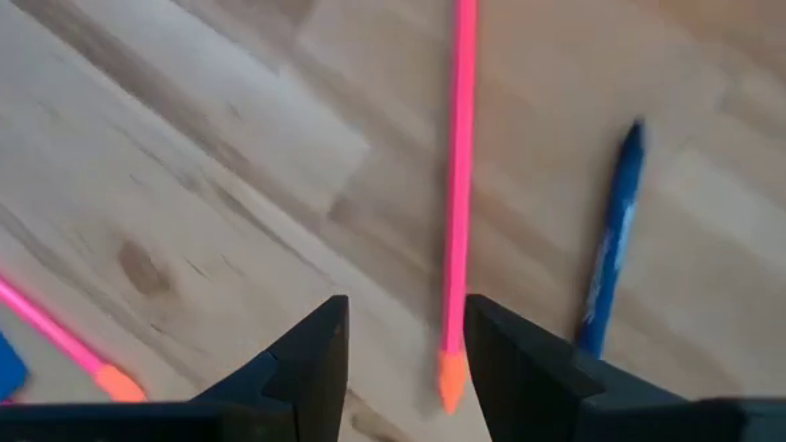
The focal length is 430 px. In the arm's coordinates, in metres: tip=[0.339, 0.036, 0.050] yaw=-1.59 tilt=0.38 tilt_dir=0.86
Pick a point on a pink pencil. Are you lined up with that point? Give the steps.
Pink pencil: pixel (461, 184)
Where the gripper would land: (442, 270)
Gap right in the picture: about 0.006 m
Gap up in the picture: about 0.032 m
Picture right, in the arm's axes = (cos(yaw), sin(yaw)) = (cos(-1.59), sin(-1.59)) = (-0.019, -1.000)
Picture up, in the arm's axes = (-sin(yaw), cos(yaw)) = (1.000, -0.019)
Move = gap right * picture right + gap up * picture up = 0.006 * (-0.019, -1.000) + 0.032 * (1.000, -0.019) = (0.032, -0.007) m
Target = tip + move = (0.339, 0.036) + (0.032, -0.007) = (0.371, 0.029) m
Distance to move = sqrt(0.032^2 + (-0.007)^2) = 0.033 m
Lined up (within 0.02 m)? 0.033 >= 0.02, so no
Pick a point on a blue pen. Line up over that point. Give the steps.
Blue pen: pixel (613, 238)
Where the gripper would land: (442, 270)
Gap right in the picture: about 0.059 m
Gap up in the picture: about 0.013 m
Picture right, in the arm's axes = (cos(yaw), sin(yaw)) = (cos(-1.59), sin(-1.59)) = (-0.019, -1.000)
Picture up, in the arm's axes = (-sin(yaw), cos(yaw)) = (1.000, -0.019)
Move = gap right * picture right + gap up * picture up = 0.059 * (-0.019, -1.000) + 0.013 * (1.000, -0.019) = (0.012, -0.059) m
Target = tip + move = (0.339, 0.036) + (0.012, -0.059) = (0.351, -0.023) m
Distance to move = sqrt(0.012^2 + (-0.059)^2) = 0.060 m
Lined up already (within 0.02 m)? 0.060 >= 0.02, so no
